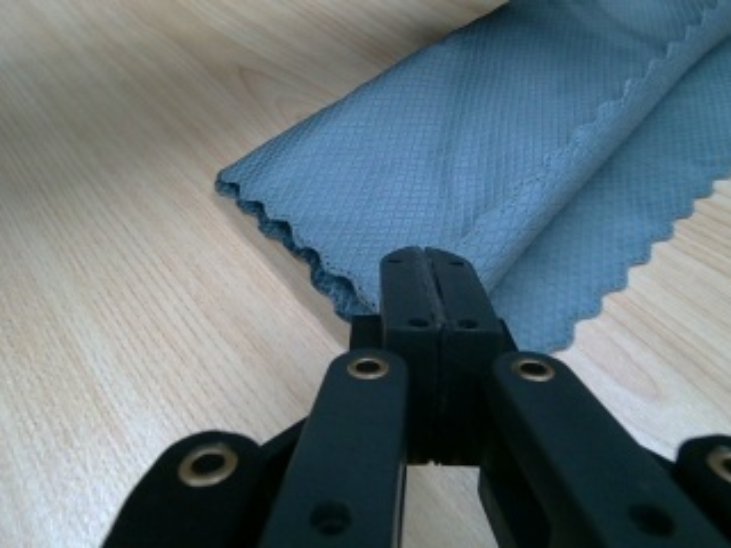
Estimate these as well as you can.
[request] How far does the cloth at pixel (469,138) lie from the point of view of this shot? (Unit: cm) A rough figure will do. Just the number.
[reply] 17
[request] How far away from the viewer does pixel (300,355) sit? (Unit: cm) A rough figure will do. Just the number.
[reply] 13
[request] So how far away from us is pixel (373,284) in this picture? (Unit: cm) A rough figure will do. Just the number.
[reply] 13
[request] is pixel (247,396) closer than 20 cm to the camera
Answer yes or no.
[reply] Yes
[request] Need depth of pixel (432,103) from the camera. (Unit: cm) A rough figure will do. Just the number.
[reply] 19
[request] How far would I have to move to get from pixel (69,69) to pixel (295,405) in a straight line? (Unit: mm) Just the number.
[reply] 198
